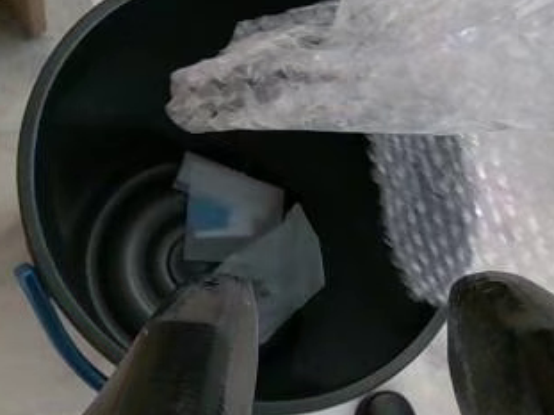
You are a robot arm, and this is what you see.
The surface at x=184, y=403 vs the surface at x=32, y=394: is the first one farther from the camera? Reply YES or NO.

NO

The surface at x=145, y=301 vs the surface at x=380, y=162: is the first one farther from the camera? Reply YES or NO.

YES

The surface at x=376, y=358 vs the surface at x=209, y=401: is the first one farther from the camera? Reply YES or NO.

YES

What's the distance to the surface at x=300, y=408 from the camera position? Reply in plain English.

0.412 m from the camera.

